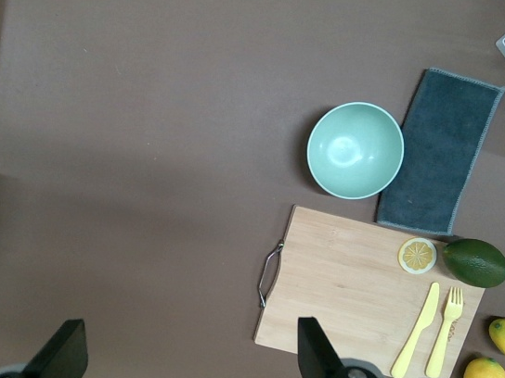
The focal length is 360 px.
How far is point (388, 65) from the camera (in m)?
0.523
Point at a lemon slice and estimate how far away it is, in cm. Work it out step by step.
Position in the image: (417, 254)
Edges: (398, 255), (436, 255)
Size in pixels = 436 - 398 = 38 px
Physical size ≈ 5.9 cm
Depth = focal length × physical size / size in pixels = 360 × 5.9 / 38 = 55.9 cm
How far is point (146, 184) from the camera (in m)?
0.555
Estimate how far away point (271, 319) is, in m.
0.573
